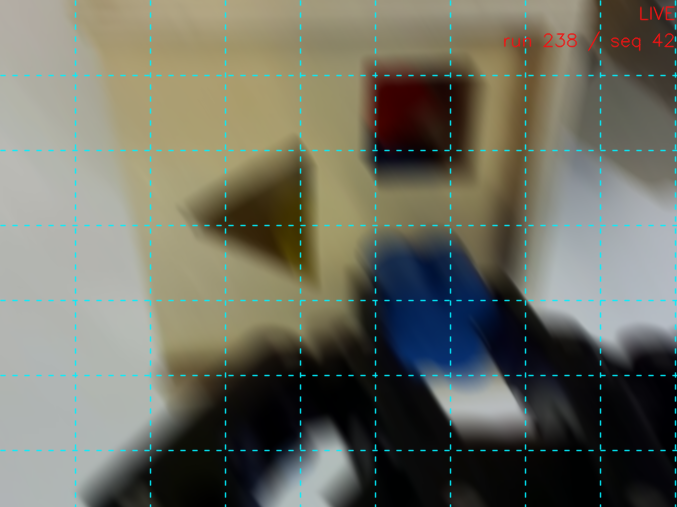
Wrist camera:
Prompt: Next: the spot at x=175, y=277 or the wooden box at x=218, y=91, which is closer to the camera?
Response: wooden box at x=218, y=91

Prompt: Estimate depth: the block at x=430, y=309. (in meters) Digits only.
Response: 0.154

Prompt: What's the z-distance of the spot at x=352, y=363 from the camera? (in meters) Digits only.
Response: 0.115

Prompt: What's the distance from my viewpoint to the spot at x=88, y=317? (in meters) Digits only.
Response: 0.332

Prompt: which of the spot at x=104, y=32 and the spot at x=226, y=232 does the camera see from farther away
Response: spot at x=226, y=232

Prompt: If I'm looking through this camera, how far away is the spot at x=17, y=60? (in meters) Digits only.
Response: 0.259

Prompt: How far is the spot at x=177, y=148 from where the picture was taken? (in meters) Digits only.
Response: 0.158

